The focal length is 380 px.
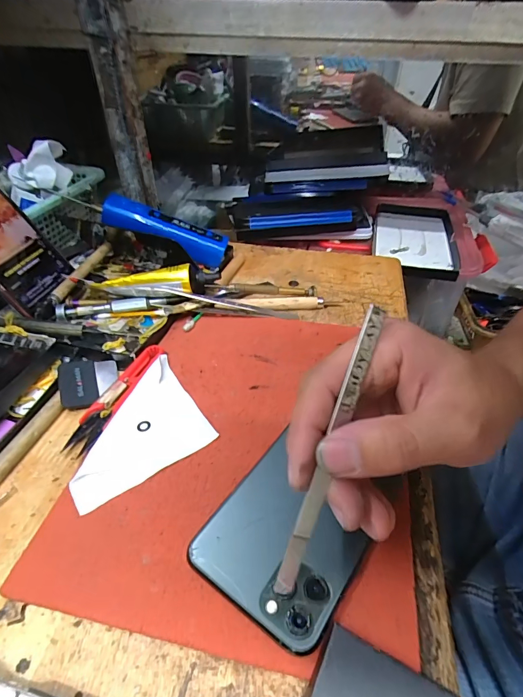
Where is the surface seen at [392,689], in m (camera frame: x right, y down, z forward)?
(0.051, 0.134, 0.147)

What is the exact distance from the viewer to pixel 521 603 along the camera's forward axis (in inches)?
11.93

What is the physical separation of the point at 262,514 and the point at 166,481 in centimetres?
6.4

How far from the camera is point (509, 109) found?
0.72m

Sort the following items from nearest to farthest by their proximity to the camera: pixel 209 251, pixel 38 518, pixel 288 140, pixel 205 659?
pixel 205 659 < pixel 38 518 < pixel 209 251 < pixel 288 140

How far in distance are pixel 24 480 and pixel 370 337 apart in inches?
8.86

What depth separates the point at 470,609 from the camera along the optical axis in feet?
1.10

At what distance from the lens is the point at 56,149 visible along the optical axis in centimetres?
37.9

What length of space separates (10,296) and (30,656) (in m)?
0.26

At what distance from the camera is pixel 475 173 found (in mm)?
805

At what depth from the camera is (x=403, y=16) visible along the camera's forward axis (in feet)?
1.00

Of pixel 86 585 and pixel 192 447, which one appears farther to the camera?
pixel 192 447

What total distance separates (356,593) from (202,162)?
859mm

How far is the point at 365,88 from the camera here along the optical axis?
2.854 feet

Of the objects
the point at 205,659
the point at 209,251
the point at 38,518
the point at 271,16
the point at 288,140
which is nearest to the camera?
the point at 205,659

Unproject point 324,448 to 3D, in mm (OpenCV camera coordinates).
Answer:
(26, 42, 157)

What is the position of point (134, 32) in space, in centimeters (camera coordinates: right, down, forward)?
(-11.2, -27.8, 34.2)

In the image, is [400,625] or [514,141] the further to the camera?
[514,141]

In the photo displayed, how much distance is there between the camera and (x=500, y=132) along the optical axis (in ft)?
2.48

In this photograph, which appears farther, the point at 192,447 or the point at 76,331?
the point at 76,331

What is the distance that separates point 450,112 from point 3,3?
743mm

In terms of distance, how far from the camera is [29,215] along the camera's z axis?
364mm

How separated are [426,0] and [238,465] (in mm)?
381
